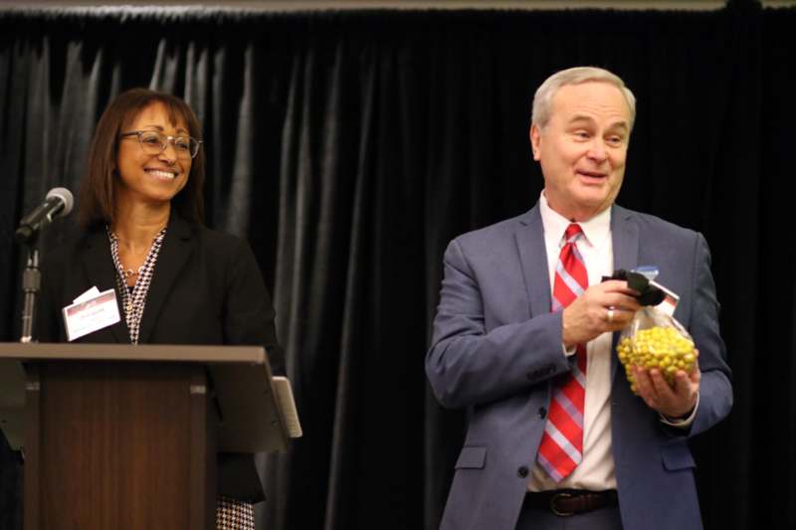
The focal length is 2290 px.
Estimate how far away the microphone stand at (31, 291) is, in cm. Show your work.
Edges: (32, 241), (29, 342)
Physical size across the view: about 21.5 cm
Apparent size = sqrt((32 - 29)^2 + (342 - 241)^2) = 101 px
Depth = focal length * physical size / apparent size = 2290 * 21.5 / 101 = 487.5 cm
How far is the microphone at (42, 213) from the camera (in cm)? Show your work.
Edges: (15, 234), (72, 192)
Physical size across the view: about 15.5 cm
Apparent size = sqrt((72 - 15)^2 + (234 - 192)^2) = 71 px
Depth = focal length * physical size / apparent size = 2290 * 15.5 / 71 = 499.9 cm
